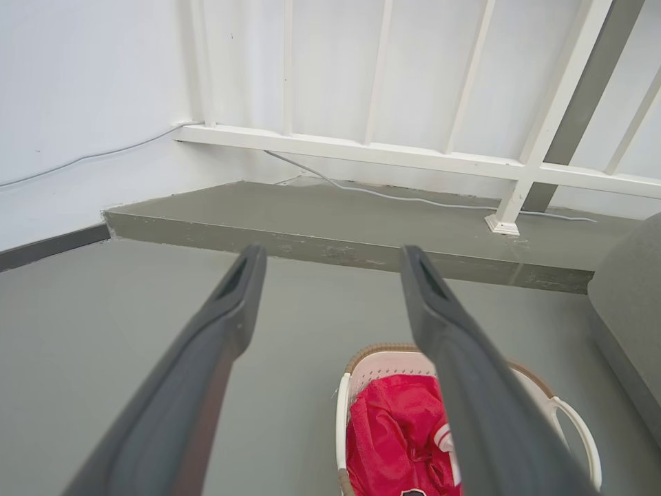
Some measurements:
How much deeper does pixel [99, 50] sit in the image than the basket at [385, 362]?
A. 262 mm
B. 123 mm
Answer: B
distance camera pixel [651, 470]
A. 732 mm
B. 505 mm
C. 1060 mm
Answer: B
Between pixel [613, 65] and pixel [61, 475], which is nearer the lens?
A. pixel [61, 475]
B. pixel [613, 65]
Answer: A
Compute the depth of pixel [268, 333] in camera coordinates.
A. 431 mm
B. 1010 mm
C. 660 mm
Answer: C
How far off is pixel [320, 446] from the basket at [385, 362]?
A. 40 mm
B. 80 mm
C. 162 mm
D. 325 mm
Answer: C
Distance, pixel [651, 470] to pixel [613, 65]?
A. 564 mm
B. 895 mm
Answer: B
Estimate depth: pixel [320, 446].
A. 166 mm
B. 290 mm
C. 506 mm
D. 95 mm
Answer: C
